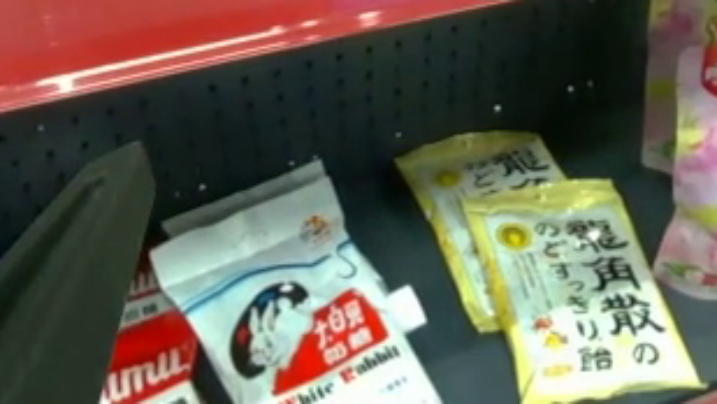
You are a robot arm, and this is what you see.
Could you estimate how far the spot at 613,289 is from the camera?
Estimated at 21.5 inches.

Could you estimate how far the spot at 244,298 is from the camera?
Estimated at 20.4 inches.

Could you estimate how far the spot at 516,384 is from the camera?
Estimated at 20.6 inches.

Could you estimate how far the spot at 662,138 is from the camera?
Estimated at 24.1 inches.

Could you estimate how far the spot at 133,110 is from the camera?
Estimated at 21.8 inches.

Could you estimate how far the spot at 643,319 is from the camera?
Estimated at 21.0 inches.

